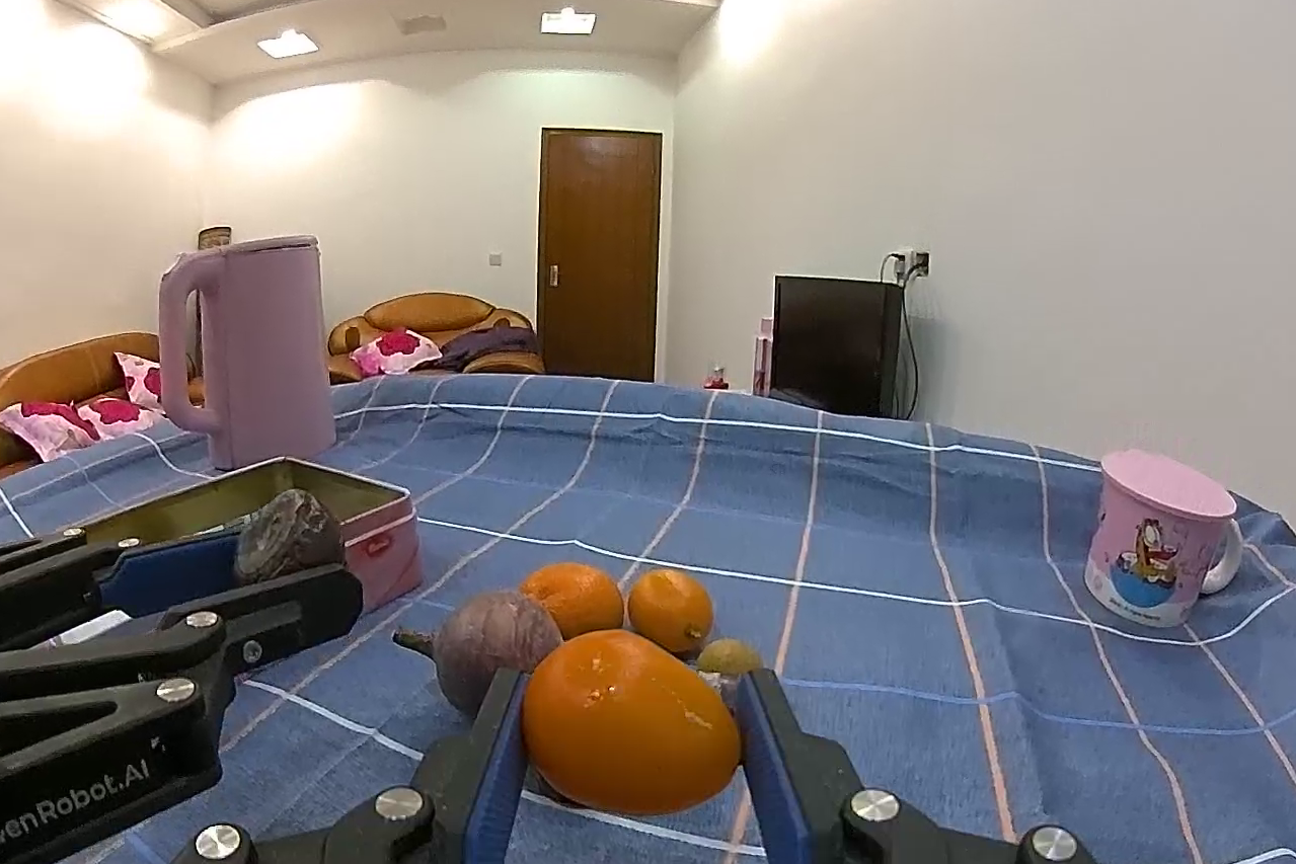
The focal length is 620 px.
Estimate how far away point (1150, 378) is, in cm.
81.4
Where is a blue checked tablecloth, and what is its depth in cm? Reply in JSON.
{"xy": [927, 738], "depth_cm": 20.4}
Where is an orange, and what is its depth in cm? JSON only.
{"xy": [628, 722], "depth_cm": 10.0}
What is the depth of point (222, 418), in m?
0.479
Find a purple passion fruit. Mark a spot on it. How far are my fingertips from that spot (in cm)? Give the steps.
Where the fingertips would meet: at (634, 695), depth ≈ 12.9 cm
Purple passion fruit: at (491, 648), depth ≈ 19.7 cm
Forward = object depth - fingertip depth = 19.7 - 12.9 = 6.8 cm
Right of the fingertips ≈ -4.6 cm
Down from the fingertips ≈ 0.4 cm
Straight-line distance = sqrt(forward^2 + right^2 + down^2) = sqrt(6.8^2 + (-4.6)^2 + 0.4^2) = 8.2 cm
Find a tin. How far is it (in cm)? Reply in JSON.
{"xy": [384, 552], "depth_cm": 28.9}
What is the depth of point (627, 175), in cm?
402.6
